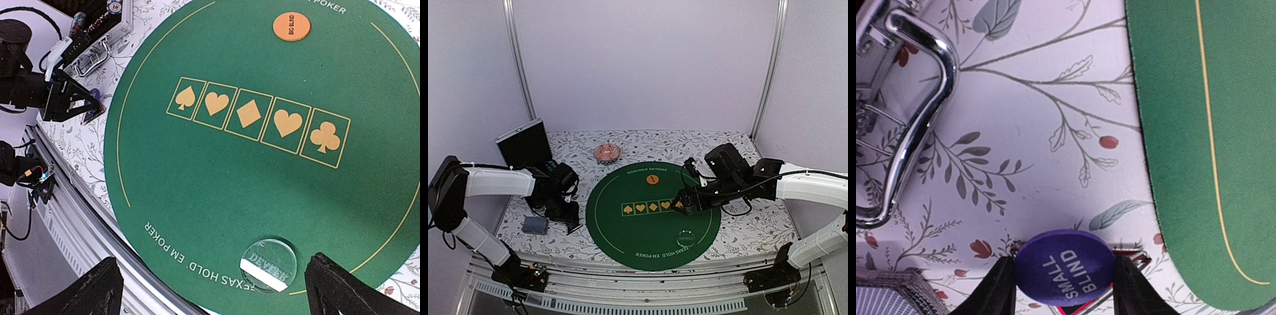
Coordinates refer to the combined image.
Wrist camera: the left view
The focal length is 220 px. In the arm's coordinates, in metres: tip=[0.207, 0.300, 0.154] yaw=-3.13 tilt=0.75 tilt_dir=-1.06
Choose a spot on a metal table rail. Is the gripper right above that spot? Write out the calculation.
Metal table rail: pixel (85, 216)
Spot straight below the gripper: (269, 229)
Gap right in the image ≈ -0.311 m
Gap up in the image ≈ 0.002 m
Image right, in the arm's axes = (cos(yaw), sin(yaw)) = (cos(-3.13), sin(-3.13)) = (-1.000, -0.012)
Image up, in the arm's axes = (-sin(yaw), cos(yaw)) = (0.012, -1.000)
Move = gap right * image right + gap up * image up = -0.311 * (-1.000, -0.012) + 0.002 * (0.012, -1.000) = (0.311, 0.002) m
New position = tip + move = (0.207, 0.300) + (0.311, 0.002) = (0.518, 0.302) m
Length of the move = sqrt(0.311^2 + 0.002^2) = 0.311 m
Lined up (within 0.02 m)? 0.311 >= 0.02, so no
